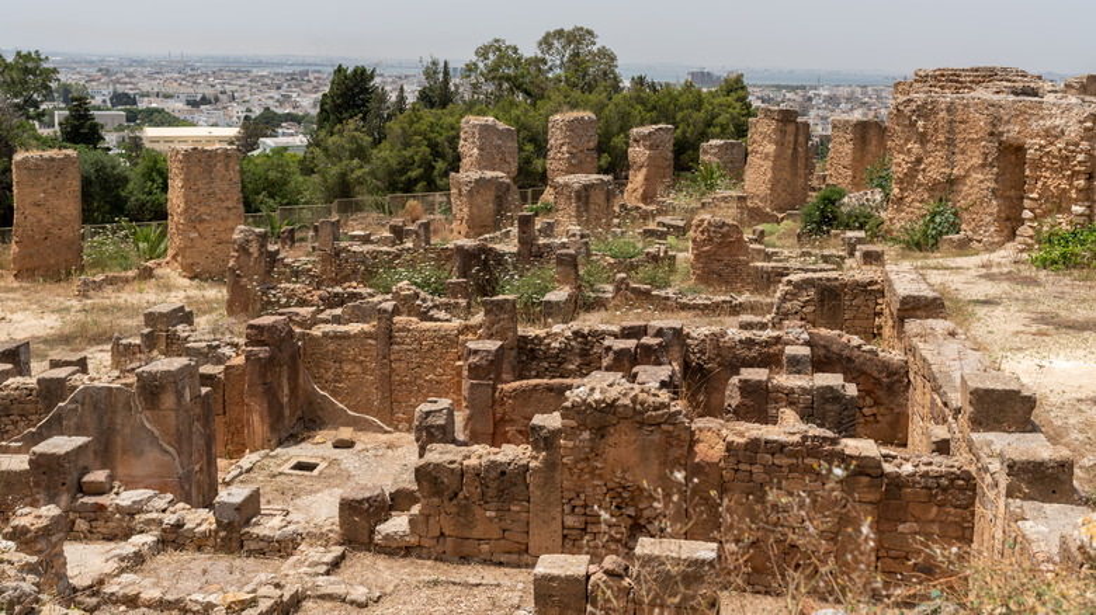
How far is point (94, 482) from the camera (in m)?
9.648
